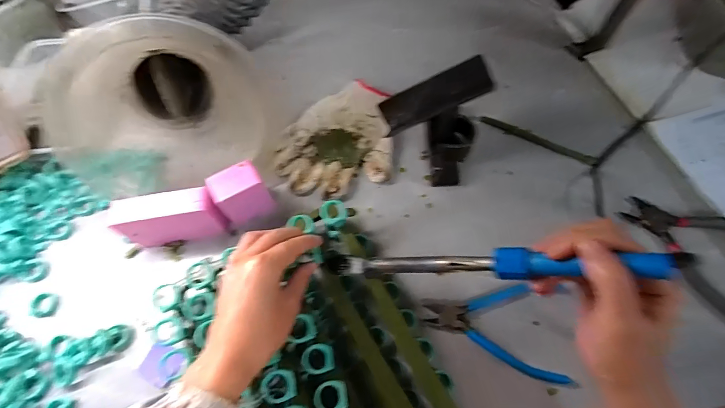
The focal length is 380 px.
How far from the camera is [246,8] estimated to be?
1.840 ft

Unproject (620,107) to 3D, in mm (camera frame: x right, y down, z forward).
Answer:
(356, -133, 530)

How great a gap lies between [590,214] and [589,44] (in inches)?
12.56

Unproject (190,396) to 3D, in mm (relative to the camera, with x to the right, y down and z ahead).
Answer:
(-119, 133, 266)

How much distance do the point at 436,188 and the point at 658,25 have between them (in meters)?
0.405

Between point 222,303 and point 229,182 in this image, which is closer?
point 222,303

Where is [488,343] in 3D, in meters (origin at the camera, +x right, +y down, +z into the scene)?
(0.130, 0.144, 0.396)

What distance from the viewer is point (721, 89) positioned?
1.662 feet

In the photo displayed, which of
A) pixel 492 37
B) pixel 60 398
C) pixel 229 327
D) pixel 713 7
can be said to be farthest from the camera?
pixel 492 37

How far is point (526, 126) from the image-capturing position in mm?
580

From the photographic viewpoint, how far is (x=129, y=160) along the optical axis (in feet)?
1.647

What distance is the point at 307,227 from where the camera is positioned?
41.5 cm

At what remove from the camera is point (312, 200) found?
0.492 metres

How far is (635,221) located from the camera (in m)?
0.455

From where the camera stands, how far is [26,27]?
592 mm

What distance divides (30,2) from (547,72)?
80.4 cm

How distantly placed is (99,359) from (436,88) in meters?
0.484

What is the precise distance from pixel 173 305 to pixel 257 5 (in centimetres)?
43.6

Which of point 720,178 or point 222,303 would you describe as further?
point 720,178

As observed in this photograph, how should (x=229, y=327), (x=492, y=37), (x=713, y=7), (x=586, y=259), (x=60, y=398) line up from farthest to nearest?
(x=492, y=37)
(x=713, y=7)
(x=60, y=398)
(x=229, y=327)
(x=586, y=259)

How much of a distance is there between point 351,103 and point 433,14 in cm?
30.5

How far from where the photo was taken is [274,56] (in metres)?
0.640

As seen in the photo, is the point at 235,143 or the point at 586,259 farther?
the point at 235,143
